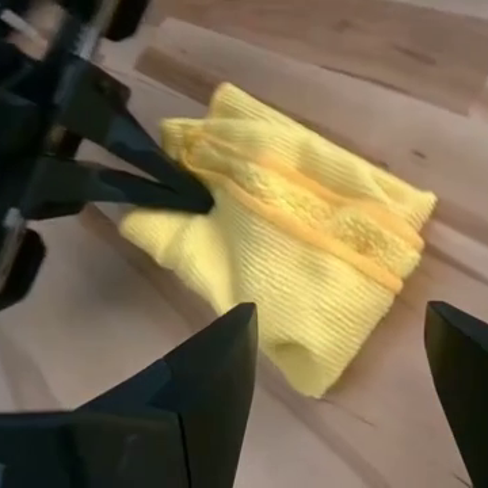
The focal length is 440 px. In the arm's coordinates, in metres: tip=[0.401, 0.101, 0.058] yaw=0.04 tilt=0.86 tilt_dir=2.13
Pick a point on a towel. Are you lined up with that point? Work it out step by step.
Towel: at (297, 232)
Going straight down, the gripper lands at: (421, 350)
Offset right in the image: about -0.041 m
Offset up in the image: about 0.048 m
Image right, in the arm's axes = (cos(yaw), sin(yaw)) = (cos(0.04), sin(0.04)) = (0.999, 0.040)
Image up, in the arm's axes = (-sin(yaw), cos(yaw)) = (-0.040, 0.999)
Move = offset right * image right + offset up * image up = -0.041 * (0.999, 0.040) + 0.048 * (-0.040, 0.999) = (-0.043, 0.046) m
Goal = tip + move = (0.401, 0.101) + (-0.043, 0.046) = (0.358, 0.147) m
Distance to move = sqrt((-0.043)^2 + 0.046^2) = 0.063 m
Lined up (within 0.02 m)? 0.063 >= 0.02, so no
